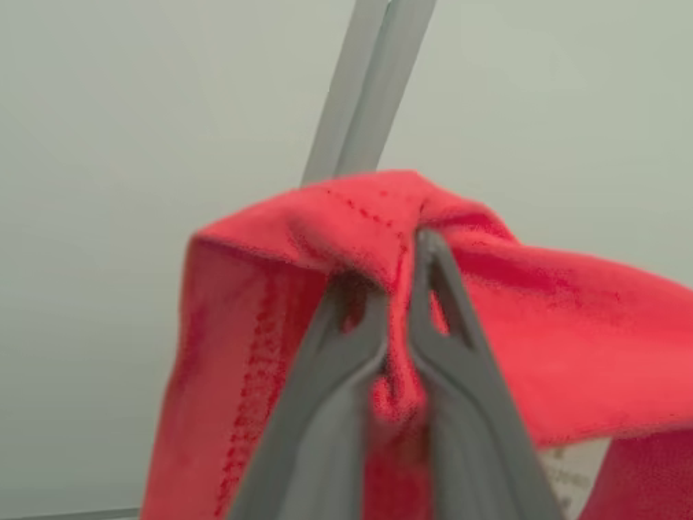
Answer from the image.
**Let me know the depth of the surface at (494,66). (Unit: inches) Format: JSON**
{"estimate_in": 23.1}

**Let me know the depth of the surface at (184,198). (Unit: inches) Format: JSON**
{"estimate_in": 23.5}

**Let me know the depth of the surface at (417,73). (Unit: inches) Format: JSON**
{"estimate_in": 22.2}

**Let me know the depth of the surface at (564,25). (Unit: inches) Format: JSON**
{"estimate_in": 23.2}

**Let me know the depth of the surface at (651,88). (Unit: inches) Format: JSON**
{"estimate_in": 26.3}

